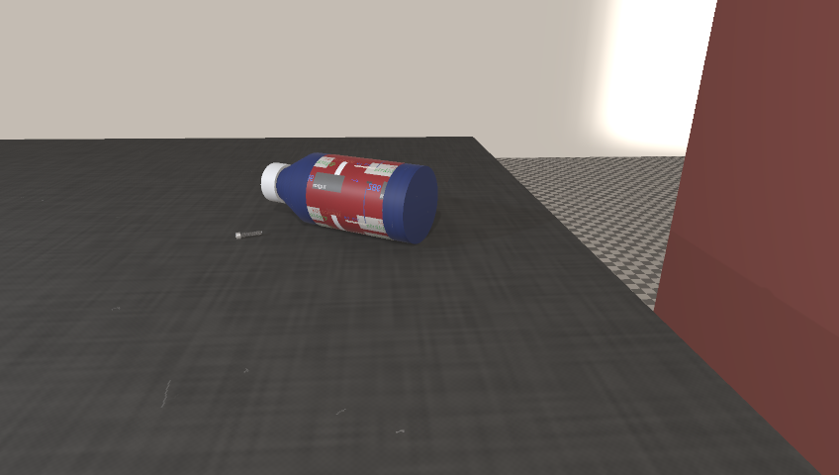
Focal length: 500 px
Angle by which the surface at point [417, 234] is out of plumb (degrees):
0 degrees
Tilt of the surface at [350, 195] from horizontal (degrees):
73 degrees
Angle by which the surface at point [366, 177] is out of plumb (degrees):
47 degrees
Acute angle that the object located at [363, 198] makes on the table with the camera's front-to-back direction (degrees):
64 degrees
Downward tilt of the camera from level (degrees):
21 degrees
